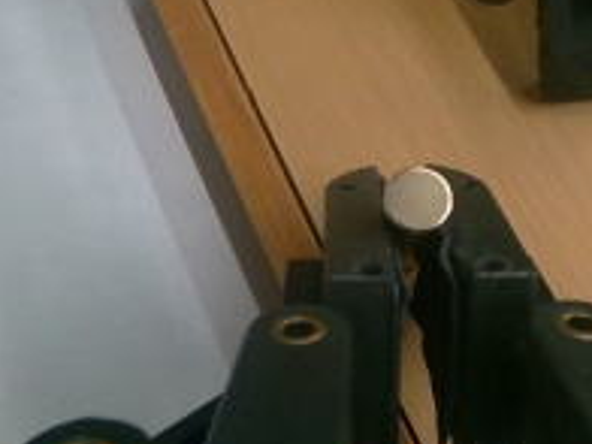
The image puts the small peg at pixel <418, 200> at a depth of 80 mm.
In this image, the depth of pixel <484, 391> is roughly 75 mm.
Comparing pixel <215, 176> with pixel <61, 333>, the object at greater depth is pixel <215, 176>.
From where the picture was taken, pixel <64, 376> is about 101 mm away.
